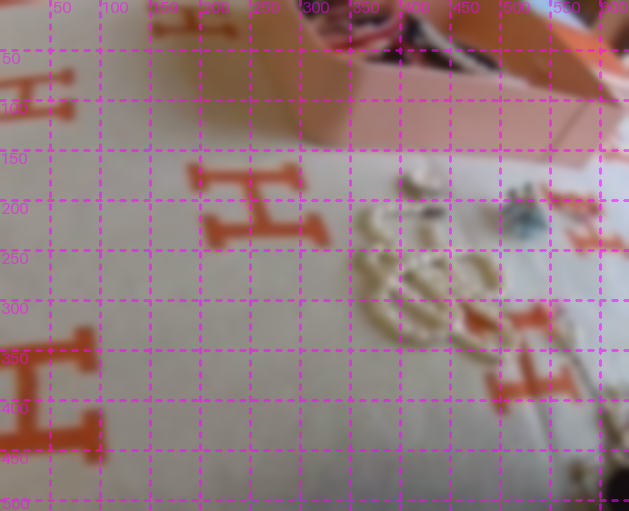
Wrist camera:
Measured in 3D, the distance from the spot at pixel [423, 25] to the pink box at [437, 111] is 75mm.
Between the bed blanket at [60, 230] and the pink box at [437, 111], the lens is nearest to the bed blanket.
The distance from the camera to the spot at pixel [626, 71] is 457mm.
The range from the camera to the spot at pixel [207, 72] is 256mm.
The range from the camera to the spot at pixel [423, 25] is 277mm.
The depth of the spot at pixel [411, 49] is 253mm.
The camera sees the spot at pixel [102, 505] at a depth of 128mm.
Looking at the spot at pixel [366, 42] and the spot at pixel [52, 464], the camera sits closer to the spot at pixel [52, 464].
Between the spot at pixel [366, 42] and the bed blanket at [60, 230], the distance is 165mm.
